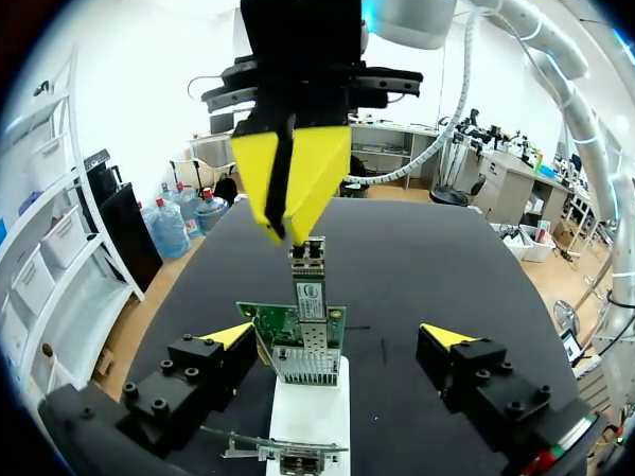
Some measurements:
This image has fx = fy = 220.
| the surface at (410, 198) rearward offset from the module at (306, 275) | 89.6 inches |
| the white stand at (310, 421) distance from lens | 6.6 inches |
| the green board at (260, 322) vs the surface at (483, 339) closest | the surface at (483, 339) |
| range the surface at (483, 339) to the green board at (260, 322) | 5.0 inches |
| depth reading for the surface at (437, 113) | 87.4 inches |
| the white stand at (310, 421)–the module at (306, 275) distance | 6.8 inches |
